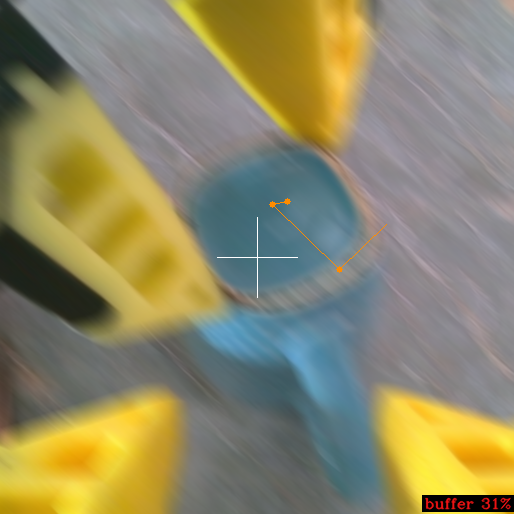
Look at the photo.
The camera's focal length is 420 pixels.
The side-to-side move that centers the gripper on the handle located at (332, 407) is 0.015 meters right.
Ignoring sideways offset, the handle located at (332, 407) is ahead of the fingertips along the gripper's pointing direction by 0.017 meters.
